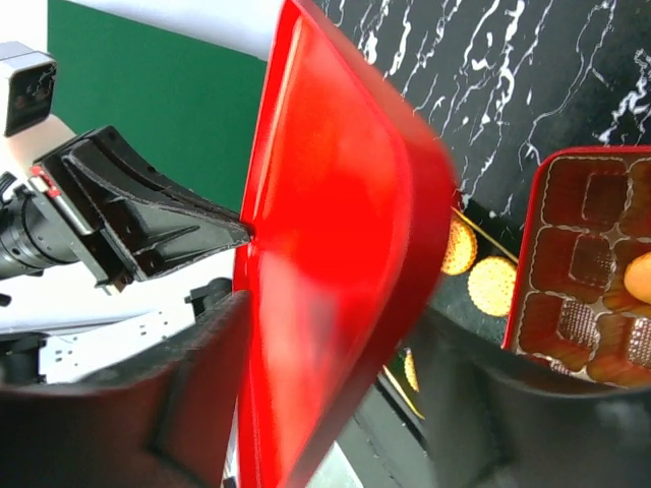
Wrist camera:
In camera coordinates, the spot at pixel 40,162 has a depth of 22.8 centimetres.
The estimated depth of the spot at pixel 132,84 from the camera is 57.5 centimetres.
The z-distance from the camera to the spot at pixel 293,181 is 20.3 centimetres.
